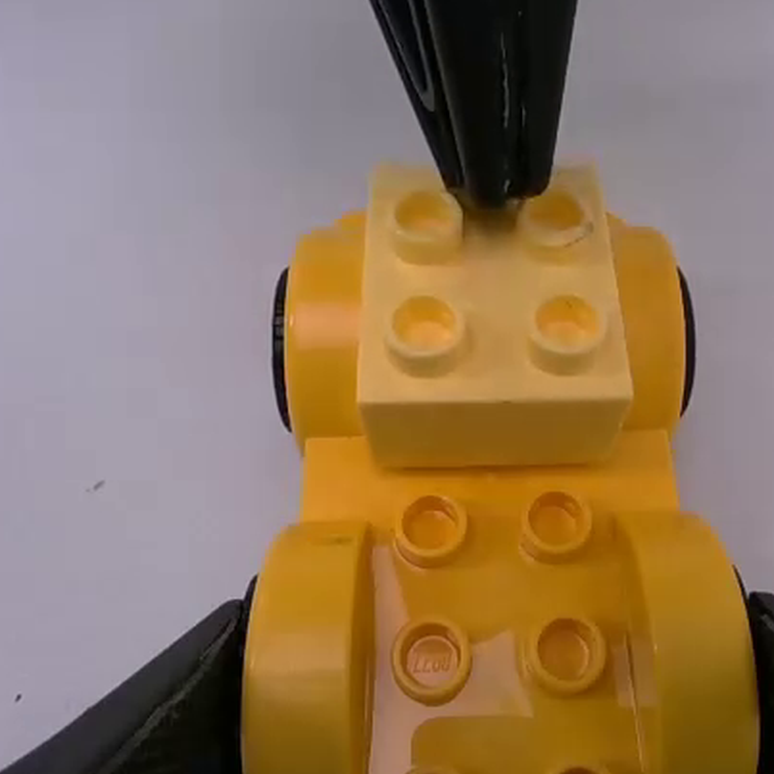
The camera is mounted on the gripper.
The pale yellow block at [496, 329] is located 1.6 inches from the end effector's fingertips.
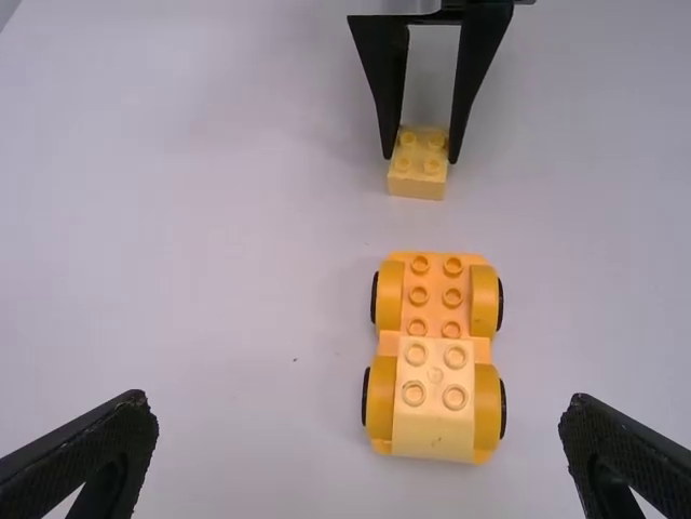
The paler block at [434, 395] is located 3.2 inches from the end effector's fingertips.
